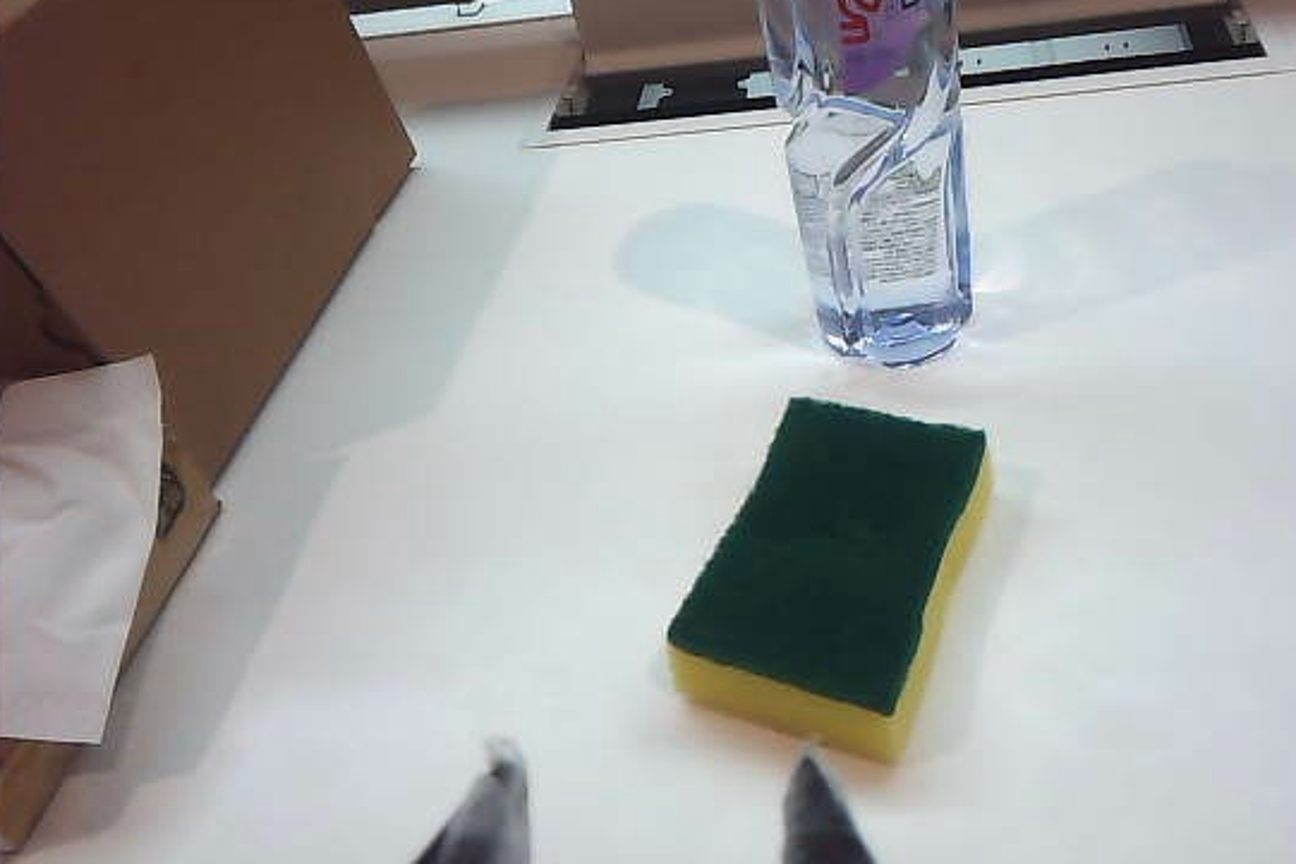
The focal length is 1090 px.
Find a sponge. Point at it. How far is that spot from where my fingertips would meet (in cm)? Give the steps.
Where the fingertips would meet: pixel (663, 767), depth ≈ 9.6 cm
Sponge: pixel (803, 633), depth ≈ 30.4 cm
Forward = object depth − fingertip depth = 30.4 − 9.6 = 20.8 cm
Right of the fingertips ≈ 2.0 cm
Down from the fingertips ≈ 4.4 cm
Distance = √(forward² + right² + down²) = √(20.8² + 2.0² + 4.4²) = 21.4 cm
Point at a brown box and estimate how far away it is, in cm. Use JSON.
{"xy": [202, 149], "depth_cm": 42.8}
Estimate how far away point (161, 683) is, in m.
0.363
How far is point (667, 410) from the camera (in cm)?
41.8
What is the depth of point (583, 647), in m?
0.345
